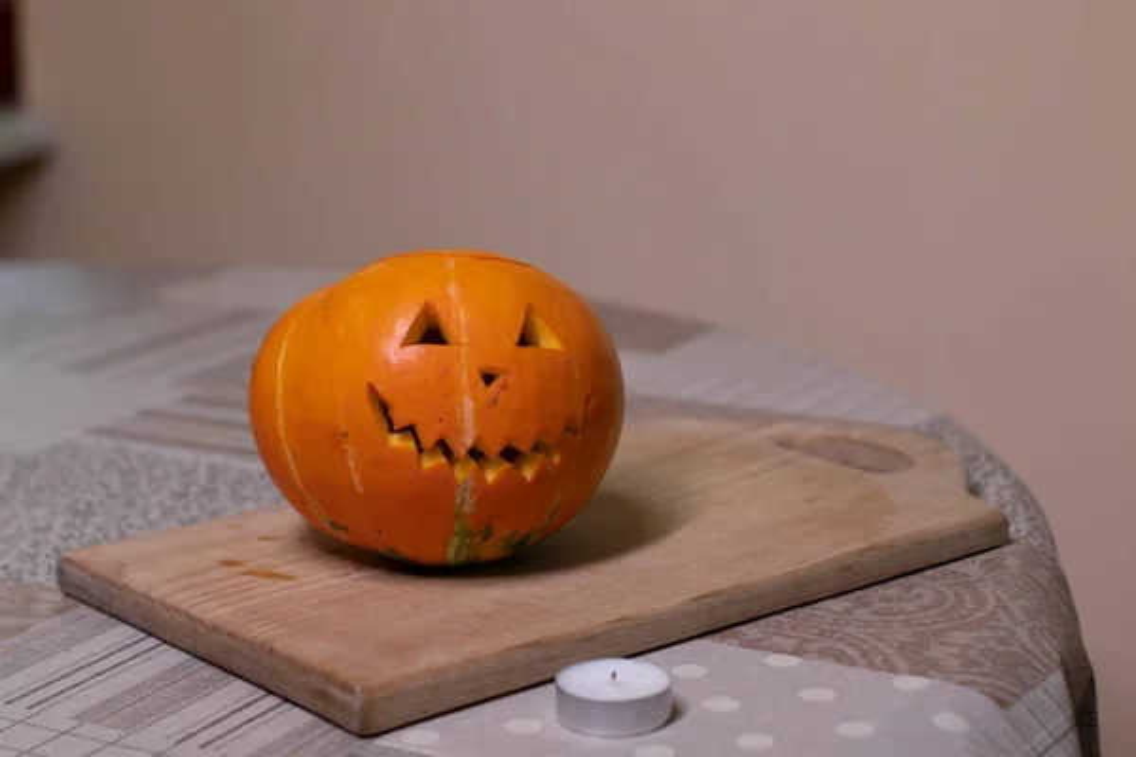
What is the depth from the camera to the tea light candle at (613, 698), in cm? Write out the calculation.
Edge pixels: (555, 697), (673, 697)
True size across the view ≈ 4.1 cm
Size in the image = 673 - 555 = 118 px
Focal length ≈ 2770 px
Depth = focal length × true size / size in the image = 2770 × 4.1 / 118 = 96.2 cm
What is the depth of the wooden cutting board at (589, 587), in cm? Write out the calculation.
Edge pixels: (166, 641), (960, 456)
True size across the view ≈ 32.0 cm
Size in the image = √((960 - 166)² + (641 - 456)²) = 815 px
Depth = focal length × true size / size in the image = 2770 × 32.0 / 815 = 108.8 cm
